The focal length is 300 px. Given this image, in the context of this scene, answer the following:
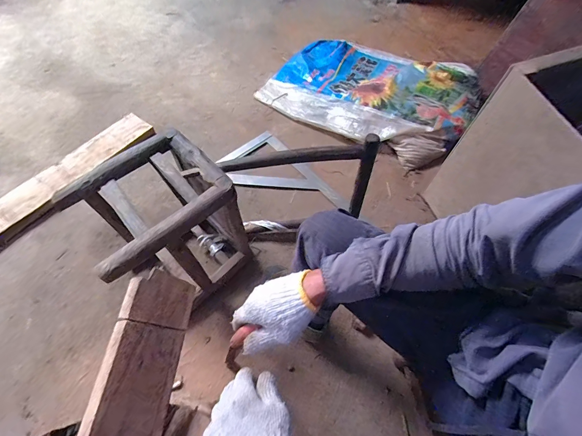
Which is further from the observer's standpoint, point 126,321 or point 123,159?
point 123,159

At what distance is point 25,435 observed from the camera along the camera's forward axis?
0.698 m

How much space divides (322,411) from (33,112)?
60.59 inches

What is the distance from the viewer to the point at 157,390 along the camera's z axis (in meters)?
0.472

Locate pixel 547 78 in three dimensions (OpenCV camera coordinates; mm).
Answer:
(536, -292, 632)

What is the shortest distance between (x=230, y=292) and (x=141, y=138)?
70.1 centimetres

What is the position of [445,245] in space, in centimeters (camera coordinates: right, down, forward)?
(19.5, 3.4, 38.1)

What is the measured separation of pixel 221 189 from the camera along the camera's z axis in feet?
2.117

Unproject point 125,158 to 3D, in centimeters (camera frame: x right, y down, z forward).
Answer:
(-37.5, -13.5, 68.5)

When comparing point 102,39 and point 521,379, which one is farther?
point 102,39

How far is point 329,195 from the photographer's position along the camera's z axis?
1.086 m

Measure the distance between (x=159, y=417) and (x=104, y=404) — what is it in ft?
0.302

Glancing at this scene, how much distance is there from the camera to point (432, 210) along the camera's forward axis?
1053 millimetres

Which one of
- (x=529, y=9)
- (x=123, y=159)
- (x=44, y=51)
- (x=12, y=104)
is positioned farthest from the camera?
(x=44, y=51)

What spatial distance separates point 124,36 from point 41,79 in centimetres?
42.6

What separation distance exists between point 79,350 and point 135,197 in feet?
1.600

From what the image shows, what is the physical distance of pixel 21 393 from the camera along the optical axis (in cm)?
74.7

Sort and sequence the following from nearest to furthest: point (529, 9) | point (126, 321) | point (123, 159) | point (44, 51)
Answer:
point (126, 321) → point (123, 159) → point (529, 9) → point (44, 51)

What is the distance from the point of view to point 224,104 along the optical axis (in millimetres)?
1318

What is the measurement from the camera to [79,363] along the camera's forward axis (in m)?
0.777

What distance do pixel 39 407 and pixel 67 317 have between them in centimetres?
21.0

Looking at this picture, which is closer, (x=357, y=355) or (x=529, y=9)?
(x=357, y=355)

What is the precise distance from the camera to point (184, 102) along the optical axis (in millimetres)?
1329
